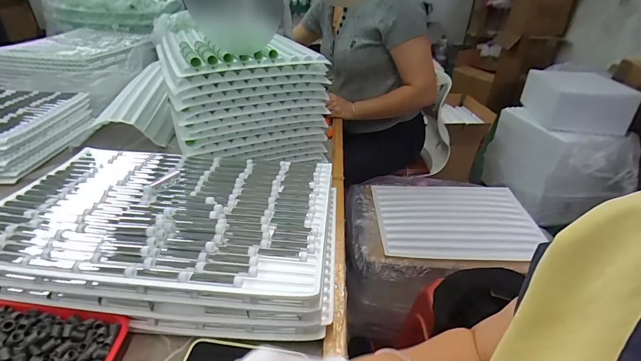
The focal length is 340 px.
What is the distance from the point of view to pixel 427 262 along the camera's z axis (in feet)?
2.83

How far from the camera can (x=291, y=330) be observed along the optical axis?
43.1cm

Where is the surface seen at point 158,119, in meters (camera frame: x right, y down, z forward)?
(-0.407, -0.154, 0.847)

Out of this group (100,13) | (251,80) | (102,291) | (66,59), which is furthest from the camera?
(100,13)

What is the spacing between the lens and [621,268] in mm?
191

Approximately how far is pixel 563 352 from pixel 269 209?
39.8 cm

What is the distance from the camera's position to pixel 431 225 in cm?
97.0

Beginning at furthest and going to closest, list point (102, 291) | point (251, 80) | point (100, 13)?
point (100, 13), point (251, 80), point (102, 291)

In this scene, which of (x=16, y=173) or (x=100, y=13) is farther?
(x=100, y=13)

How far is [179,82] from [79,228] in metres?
0.29

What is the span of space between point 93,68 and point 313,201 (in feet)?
2.99

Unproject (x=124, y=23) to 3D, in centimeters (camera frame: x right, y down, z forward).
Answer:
(-81.2, -65.0, 139.2)

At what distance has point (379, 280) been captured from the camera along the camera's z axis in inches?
33.70

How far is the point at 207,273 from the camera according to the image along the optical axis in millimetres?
401

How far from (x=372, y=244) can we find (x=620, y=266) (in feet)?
2.38

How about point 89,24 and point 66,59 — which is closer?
point 66,59

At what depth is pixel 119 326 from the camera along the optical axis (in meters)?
0.42

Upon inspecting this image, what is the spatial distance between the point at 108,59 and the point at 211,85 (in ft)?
2.37

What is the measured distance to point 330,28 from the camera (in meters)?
1.06

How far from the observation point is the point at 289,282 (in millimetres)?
408

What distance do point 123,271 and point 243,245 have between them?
0.14m

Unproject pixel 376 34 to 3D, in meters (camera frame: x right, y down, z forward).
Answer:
(0.161, -0.423, 0.973)

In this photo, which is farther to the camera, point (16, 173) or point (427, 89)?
point (427, 89)
